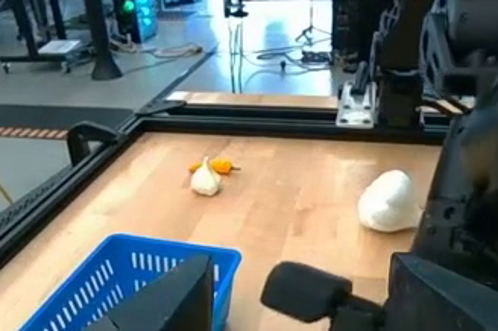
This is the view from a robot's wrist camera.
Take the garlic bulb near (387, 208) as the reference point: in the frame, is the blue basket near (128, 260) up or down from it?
Down.

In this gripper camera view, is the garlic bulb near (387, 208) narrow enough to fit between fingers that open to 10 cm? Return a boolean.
True

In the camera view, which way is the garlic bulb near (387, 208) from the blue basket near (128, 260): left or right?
Right.

